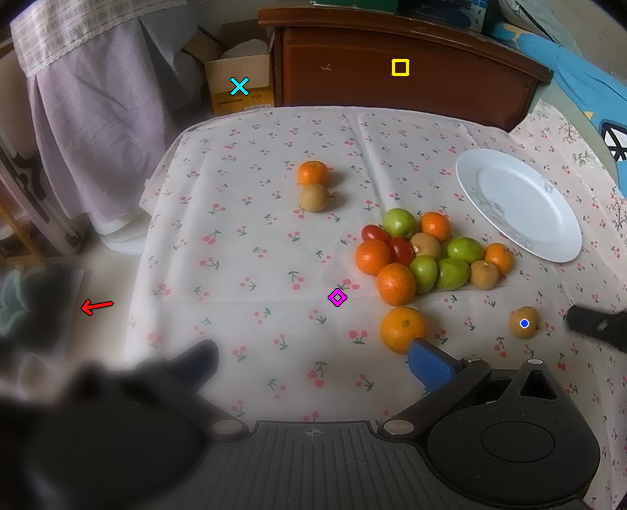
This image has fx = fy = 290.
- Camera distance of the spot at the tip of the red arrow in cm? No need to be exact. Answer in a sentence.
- From the lens, the spot at the tip of the red arrow is about 55cm away.
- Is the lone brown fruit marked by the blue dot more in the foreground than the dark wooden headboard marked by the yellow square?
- yes
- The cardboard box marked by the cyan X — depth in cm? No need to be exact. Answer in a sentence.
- The estimated depth of the cardboard box marked by the cyan X from the camera is 48cm.
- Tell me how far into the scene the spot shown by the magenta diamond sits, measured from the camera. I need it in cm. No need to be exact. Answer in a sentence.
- The spot shown by the magenta diamond sits 23cm from the camera.
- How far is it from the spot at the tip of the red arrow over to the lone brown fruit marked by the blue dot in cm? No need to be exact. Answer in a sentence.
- A straight line from the spot at the tip of the red arrow to the lone brown fruit marked by the blue dot would be 83cm long.
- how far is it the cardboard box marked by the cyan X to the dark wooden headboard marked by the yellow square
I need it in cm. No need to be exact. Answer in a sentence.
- distance from the cardboard box marked by the cyan X to the dark wooden headboard marked by the yellow square is roughly 31cm
